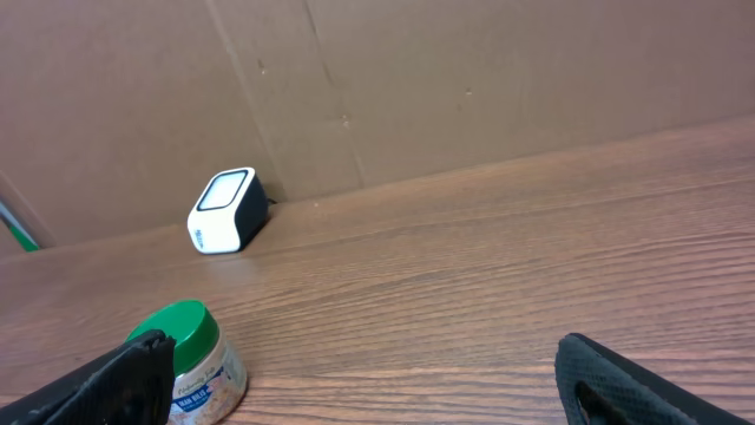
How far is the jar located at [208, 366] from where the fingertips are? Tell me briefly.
246 mm from the fingertips.
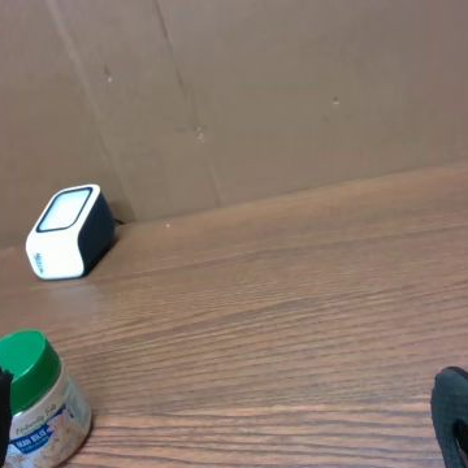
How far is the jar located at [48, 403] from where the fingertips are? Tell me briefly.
246 mm from the fingertips.
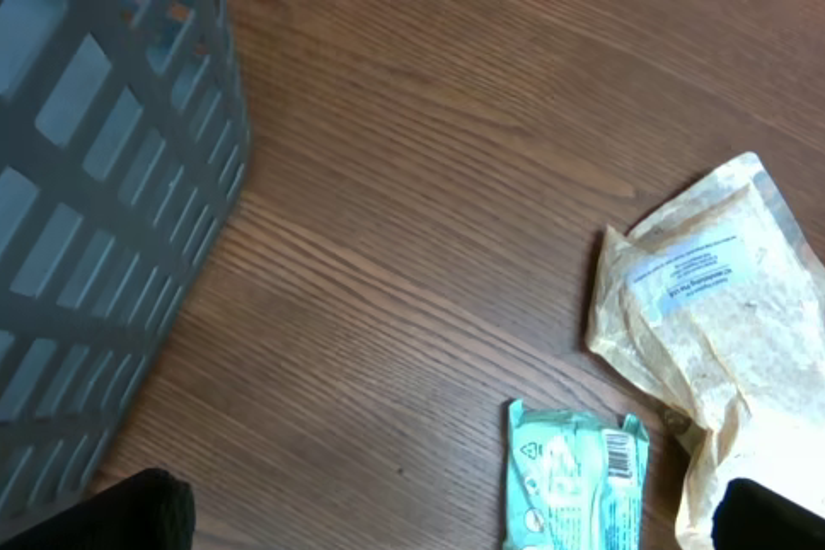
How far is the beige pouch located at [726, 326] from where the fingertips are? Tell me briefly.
245 mm from the fingertips.
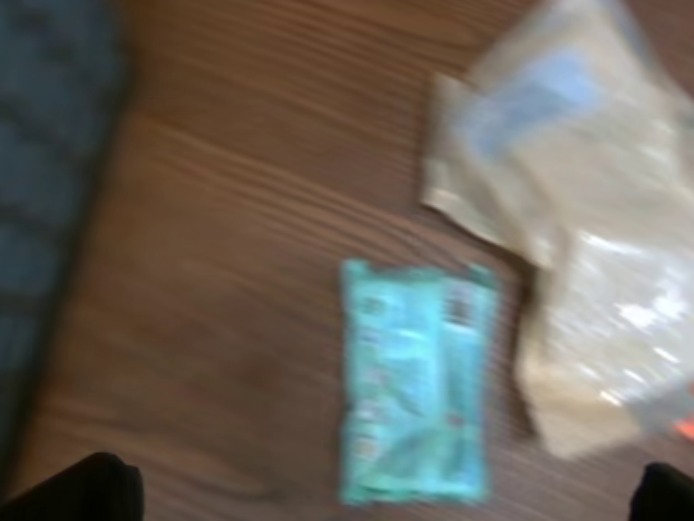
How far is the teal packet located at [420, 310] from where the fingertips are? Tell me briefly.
209 mm from the fingertips.
